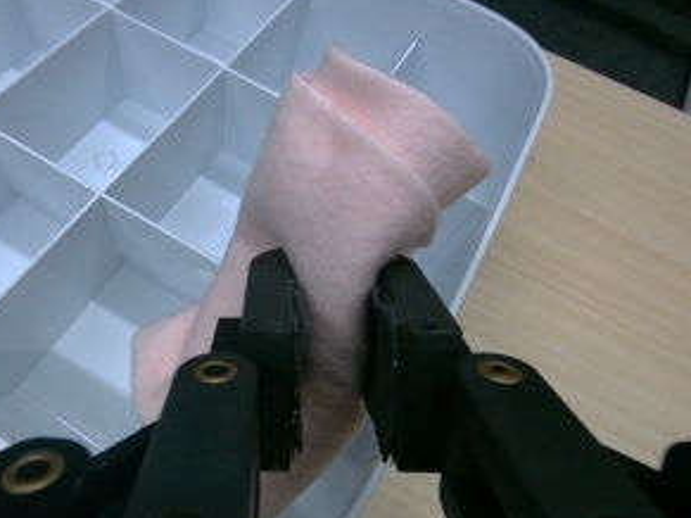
What's the distance from my viewpoint to the surface at [3, 412]? Around 0.174m.
Please tell me whether the surface at [452, 504] or the surface at [404, 495] is farther from the camera. The surface at [404, 495].
depth check: the surface at [571, 70] beyond the pink cloth @ [364, 188]? Yes.
Nearer to camera: the surface at [430, 343], or the surface at [651, 364]? The surface at [430, 343].
Straight-line distance, the pink cloth @ [364, 188] to the surface at [3, 412]? Around 0.171m.
For this image, determine the depth of the surface at [354, 398]. Around 0.095m.
